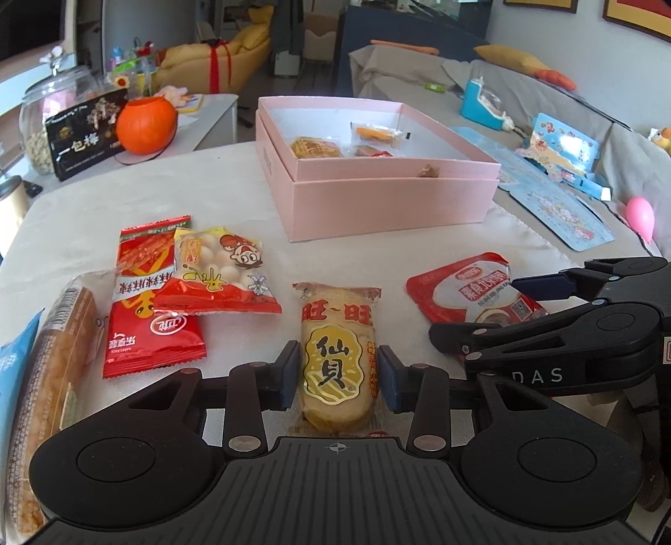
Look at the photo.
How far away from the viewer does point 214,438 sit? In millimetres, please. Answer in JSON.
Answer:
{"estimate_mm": 121}
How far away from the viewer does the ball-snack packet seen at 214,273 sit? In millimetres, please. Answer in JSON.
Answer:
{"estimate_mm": 171}
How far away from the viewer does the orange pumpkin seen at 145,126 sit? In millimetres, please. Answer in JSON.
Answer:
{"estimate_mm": 524}
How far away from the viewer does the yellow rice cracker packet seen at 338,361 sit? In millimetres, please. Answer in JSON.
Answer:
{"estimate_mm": 133}
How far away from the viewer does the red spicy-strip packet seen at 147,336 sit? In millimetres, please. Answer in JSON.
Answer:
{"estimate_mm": 148}
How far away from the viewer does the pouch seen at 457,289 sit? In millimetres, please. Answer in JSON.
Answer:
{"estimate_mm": 200}
